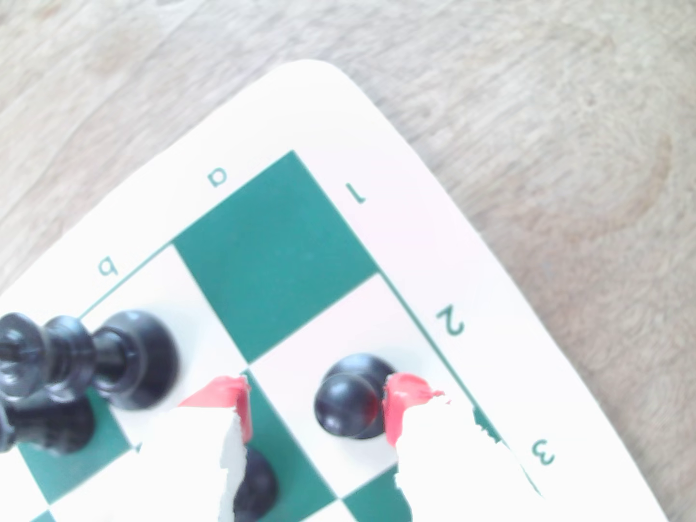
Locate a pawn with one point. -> (347, 402)
